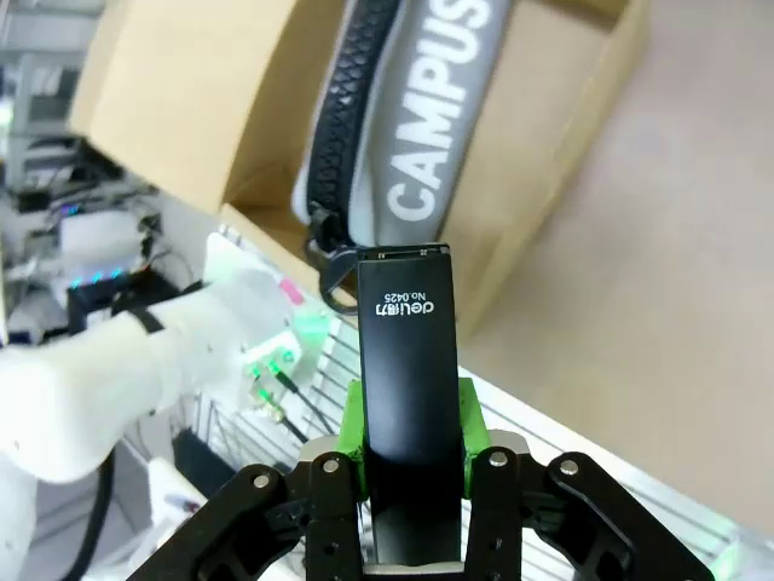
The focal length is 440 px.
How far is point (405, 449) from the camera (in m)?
0.115
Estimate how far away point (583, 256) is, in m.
0.263
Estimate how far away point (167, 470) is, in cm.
70.1
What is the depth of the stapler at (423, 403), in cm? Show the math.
Real size ≈ 2.6 cm
Edges: (363, 408), (458, 401)
Size in the image = √((458 − 363)² + (408 − 401)²) = 95 px
Depth = focal length × real size ÷ size in the image = 440 × 2.6 ÷ 95 = 12.0 cm
